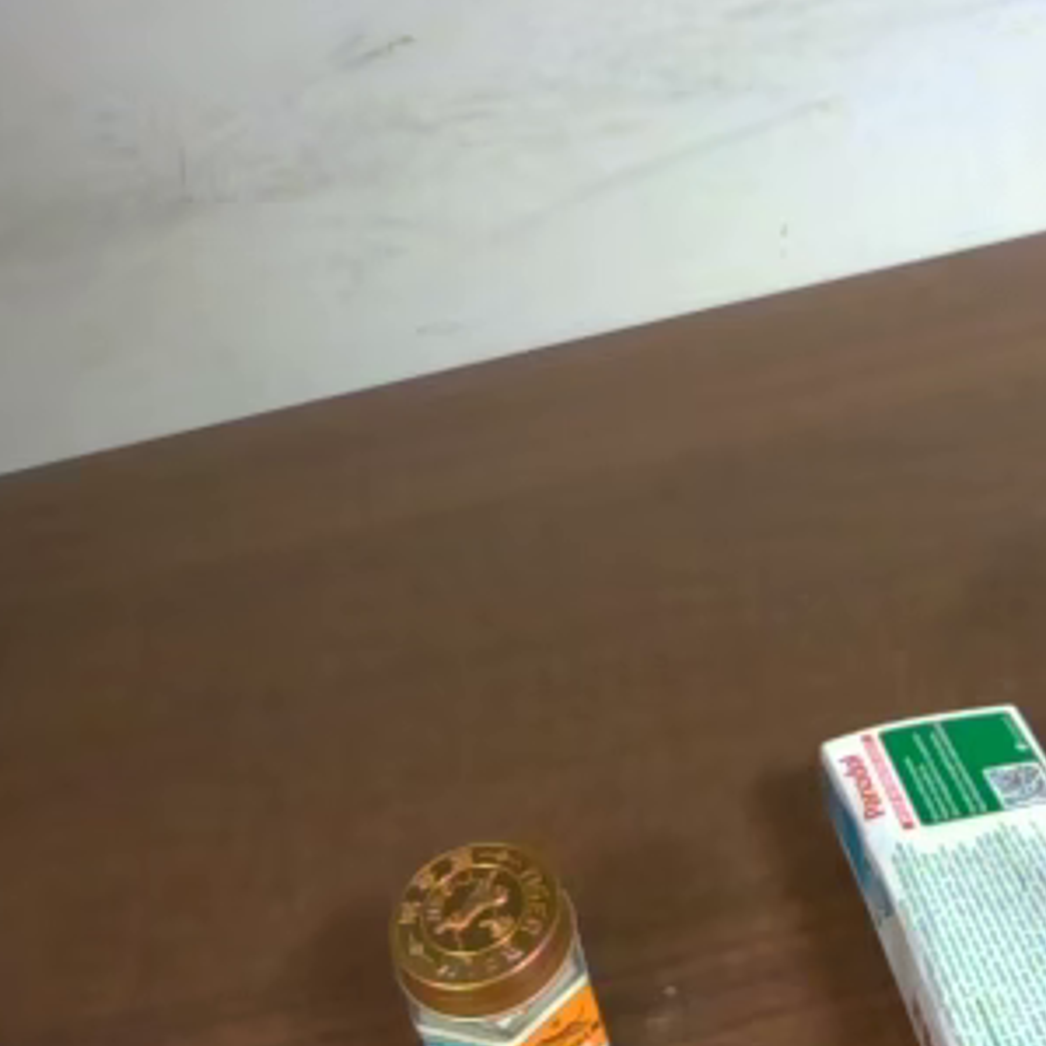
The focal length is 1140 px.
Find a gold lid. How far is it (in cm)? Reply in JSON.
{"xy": [484, 914], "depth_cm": 24.0}
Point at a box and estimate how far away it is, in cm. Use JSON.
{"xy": [967, 841], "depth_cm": 25.8}
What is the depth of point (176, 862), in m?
0.35
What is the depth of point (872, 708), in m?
0.34
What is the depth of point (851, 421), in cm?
49.1
